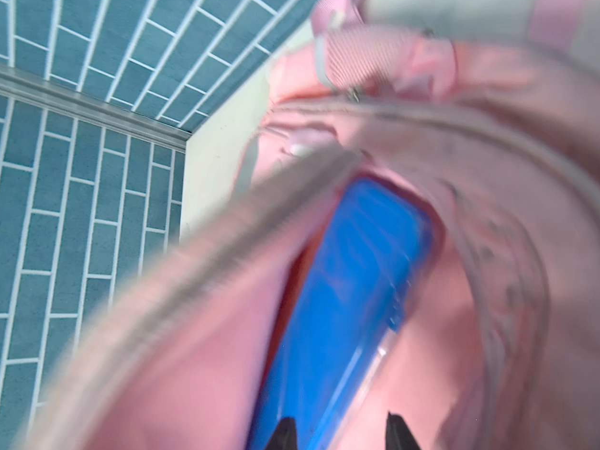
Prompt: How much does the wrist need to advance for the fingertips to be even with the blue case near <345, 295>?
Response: Approx. 60mm.

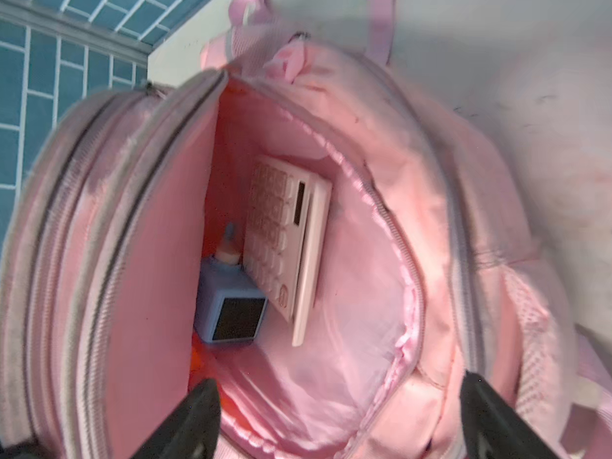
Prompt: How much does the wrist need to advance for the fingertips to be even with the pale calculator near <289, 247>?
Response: Approx. 103mm.

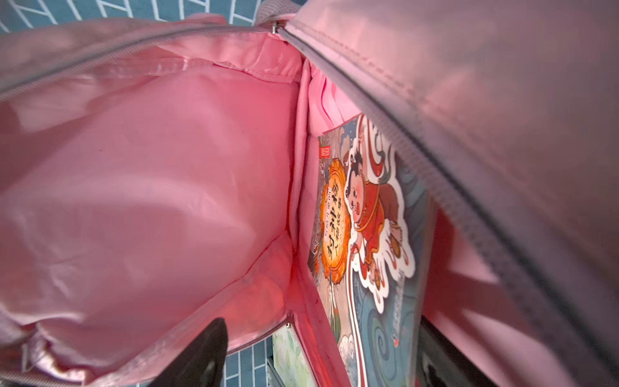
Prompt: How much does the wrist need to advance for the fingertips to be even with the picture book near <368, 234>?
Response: Approx. 39mm.

